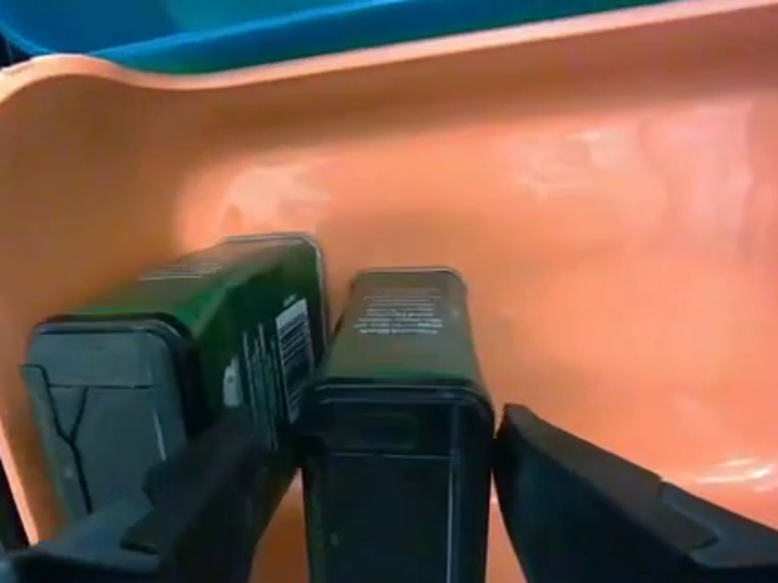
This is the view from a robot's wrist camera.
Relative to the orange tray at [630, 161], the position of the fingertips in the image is lower.
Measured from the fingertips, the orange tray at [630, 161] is 10cm away.
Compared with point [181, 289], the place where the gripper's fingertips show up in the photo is lower.
